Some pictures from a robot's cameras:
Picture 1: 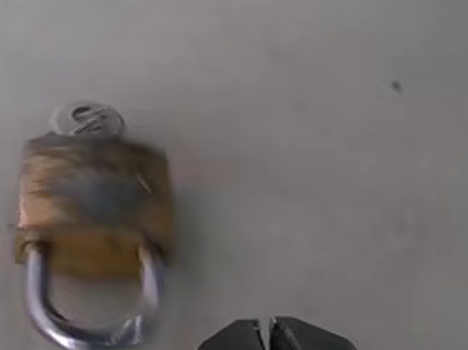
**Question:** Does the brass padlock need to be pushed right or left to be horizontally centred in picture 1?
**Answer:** Right

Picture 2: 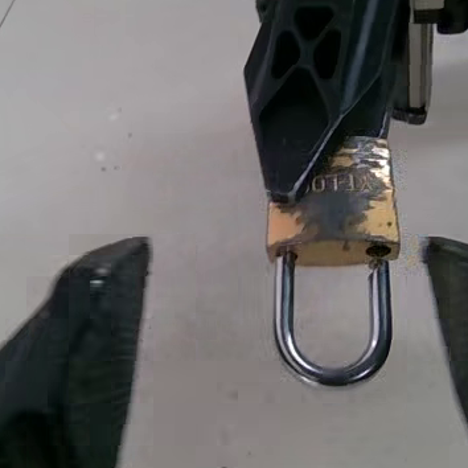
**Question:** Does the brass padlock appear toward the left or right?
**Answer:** Right

